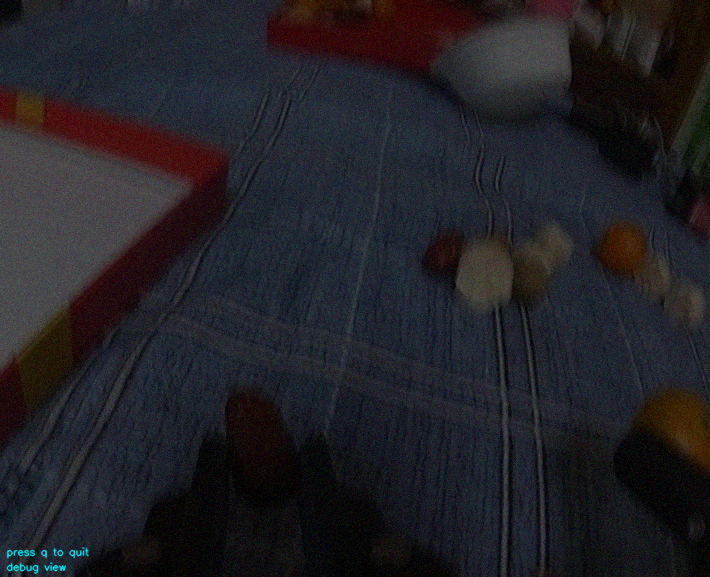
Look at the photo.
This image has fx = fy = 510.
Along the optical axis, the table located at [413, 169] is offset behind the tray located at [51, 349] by 0.193 meters.
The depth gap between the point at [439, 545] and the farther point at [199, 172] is 0.086 meters.
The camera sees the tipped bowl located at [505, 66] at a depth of 0.387 meters.
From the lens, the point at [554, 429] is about 0.192 meters away.
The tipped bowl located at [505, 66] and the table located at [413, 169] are 0.154 meters apart.
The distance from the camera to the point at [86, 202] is 0.213 meters.
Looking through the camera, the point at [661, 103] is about 0.711 meters away.
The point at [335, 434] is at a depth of 0.163 meters.
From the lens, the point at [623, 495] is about 0.175 meters away.
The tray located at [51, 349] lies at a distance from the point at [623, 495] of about 0.218 meters.
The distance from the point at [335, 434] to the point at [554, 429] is 0.095 meters.
